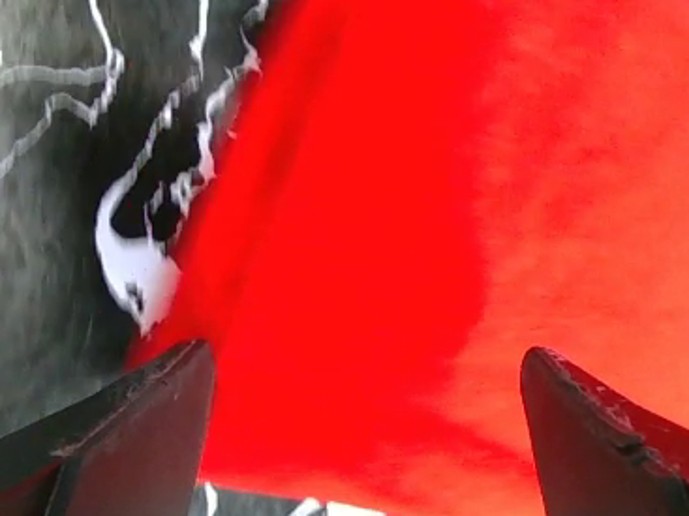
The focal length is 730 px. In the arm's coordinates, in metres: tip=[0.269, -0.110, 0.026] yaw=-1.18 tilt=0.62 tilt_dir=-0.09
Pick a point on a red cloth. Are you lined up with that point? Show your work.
Red cloth: at (611, 98)
Where the gripper would land if it went straight down: (349, 347)
Gap right in the picture ≈ 0.058 m
Gap up in the picture ≈ 0.053 m
Picture right, in the arm's axes = (cos(yaw), sin(yaw)) = (cos(-1.18), sin(-1.18)) = (0.381, -0.925)
Picture up, in the arm's axes = (-sin(yaw), cos(yaw)) = (0.925, 0.381)
Move = gap right × picture right + gap up × picture up = 0.058 × (0.381, -0.925) + 0.053 × (0.925, 0.381) = (0.071, -0.033) m
New position = tip + move = (0.269, -0.110) + (0.071, -0.033) = (0.340, -0.143) m
Length of the move = √(0.071² + (-0.033)²) = 0.078 m
Lined up (within 0.02 m)? 0.078 ≥ 0.02, so no
